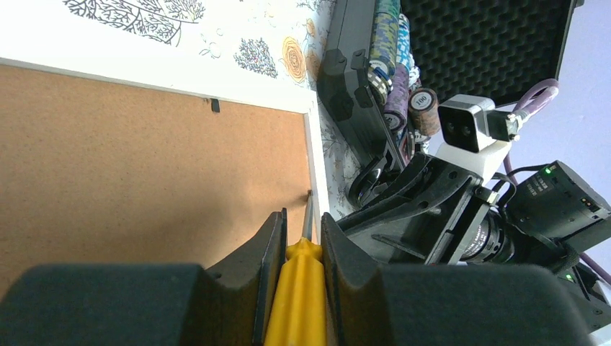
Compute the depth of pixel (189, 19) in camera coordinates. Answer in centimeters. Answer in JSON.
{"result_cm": 16.5}
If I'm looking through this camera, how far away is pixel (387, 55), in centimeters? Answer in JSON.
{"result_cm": 29.8}
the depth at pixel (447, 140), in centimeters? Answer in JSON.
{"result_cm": 28.0}
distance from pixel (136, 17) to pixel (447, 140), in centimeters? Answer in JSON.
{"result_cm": 25.2}
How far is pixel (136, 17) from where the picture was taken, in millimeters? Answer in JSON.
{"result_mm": 137}
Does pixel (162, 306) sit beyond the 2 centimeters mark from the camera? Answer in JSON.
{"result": true}
